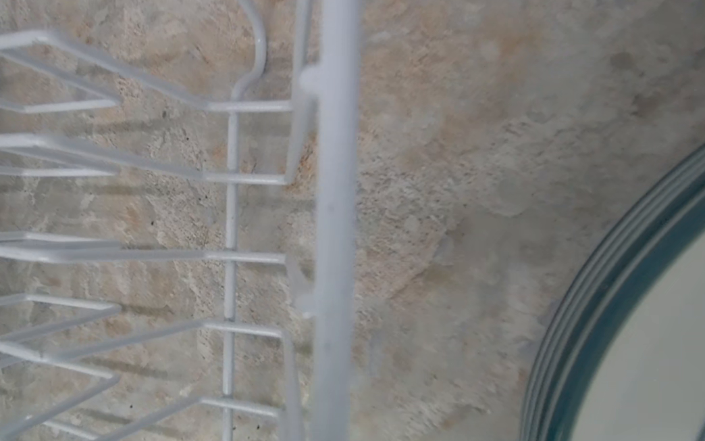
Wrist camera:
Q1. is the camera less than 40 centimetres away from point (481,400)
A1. yes

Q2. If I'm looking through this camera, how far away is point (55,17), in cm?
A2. about 19.7 centimetres

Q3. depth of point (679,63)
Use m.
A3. about 0.156 metres

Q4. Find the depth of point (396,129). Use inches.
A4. about 6.6 inches

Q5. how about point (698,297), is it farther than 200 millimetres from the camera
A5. no

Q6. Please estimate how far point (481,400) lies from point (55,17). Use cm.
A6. about 23.6 centimetres

